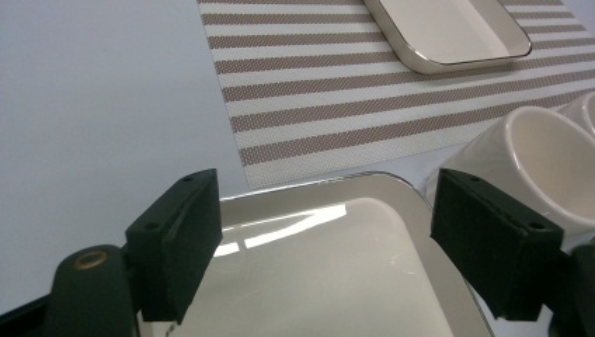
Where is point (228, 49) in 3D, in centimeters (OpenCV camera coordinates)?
(-4.8, -8.1, 20.9)

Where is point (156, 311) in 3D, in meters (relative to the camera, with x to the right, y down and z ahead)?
(-0.032, 0.032, 0.068)

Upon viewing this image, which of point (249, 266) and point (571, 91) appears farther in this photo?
point (571, 91)

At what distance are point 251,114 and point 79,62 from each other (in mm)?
104

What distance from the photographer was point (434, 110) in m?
0.235

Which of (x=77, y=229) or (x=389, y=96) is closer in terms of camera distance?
(x=77, y=229)

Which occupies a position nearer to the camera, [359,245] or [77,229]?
[77,229]

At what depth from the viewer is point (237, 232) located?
15.4 cm

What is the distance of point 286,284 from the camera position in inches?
5.89

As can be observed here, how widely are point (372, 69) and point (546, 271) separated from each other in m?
0.198

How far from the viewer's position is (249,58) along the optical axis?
21.0 cm

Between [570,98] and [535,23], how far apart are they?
0.371ft

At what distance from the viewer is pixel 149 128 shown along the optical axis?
0.169 metres

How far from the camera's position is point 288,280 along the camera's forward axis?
0.151m

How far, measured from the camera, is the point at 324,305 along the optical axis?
0.149 meters

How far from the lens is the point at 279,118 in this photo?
0.194m

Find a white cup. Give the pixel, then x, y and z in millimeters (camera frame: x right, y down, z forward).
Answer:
(540, 157), at (133, -6, 165)

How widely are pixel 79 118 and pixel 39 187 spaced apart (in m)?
0.041
